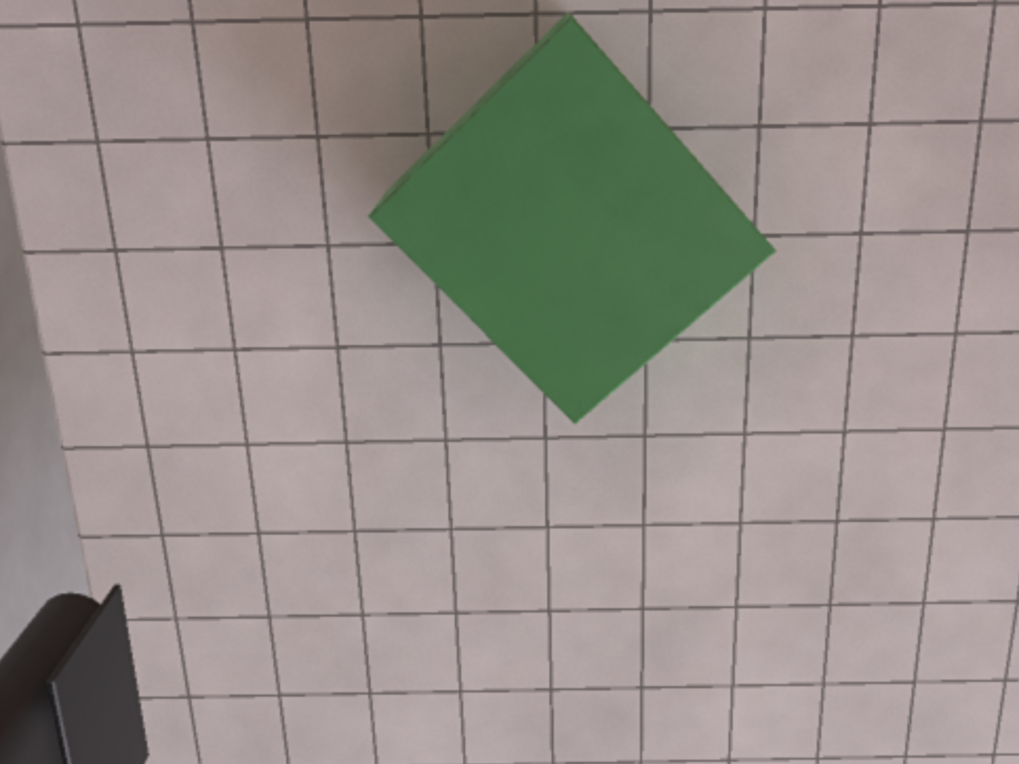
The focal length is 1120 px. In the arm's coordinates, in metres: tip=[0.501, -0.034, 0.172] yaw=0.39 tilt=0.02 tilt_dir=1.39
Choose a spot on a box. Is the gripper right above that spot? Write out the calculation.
Box: at (571, 222)
Where the gripper would land: (579, 244)
Error right in the image ≈ -0.002 m
Error up in the image ≈ 0.006 m
Image right, in the arm's axes = (cos(yaw), sin(yaw)) = (cos(0.39), sin(0.39)) = (0.925, 0.380)
Image up, in the arm's axes = (-sin(yaw), cos(yaw)) = (-0.380, 0.925)
Move = error right × image right + error up × image up = -0.002 × (0.925, 0.380) + 0.006 × (-0.380, 0.925) = (-0.004, 0.005) m
Goal = tip + move = (0.501, -0.034) + (-0.004, 0.005) = (0.497, -0.029) m
Distance to move = √((-0.004)² + 0.005²) = 0.006 m
Lined up (within 0.02 m)? 0.006 < 0.02, so yes
